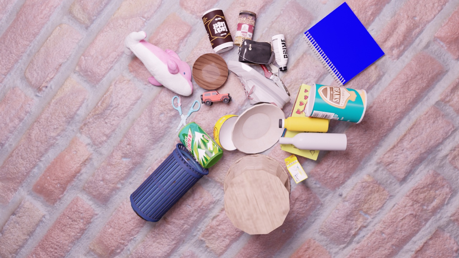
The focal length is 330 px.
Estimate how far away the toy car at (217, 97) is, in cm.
109.0
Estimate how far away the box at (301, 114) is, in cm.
105.6
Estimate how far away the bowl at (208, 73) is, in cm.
109.6
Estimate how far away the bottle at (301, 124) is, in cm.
100.1
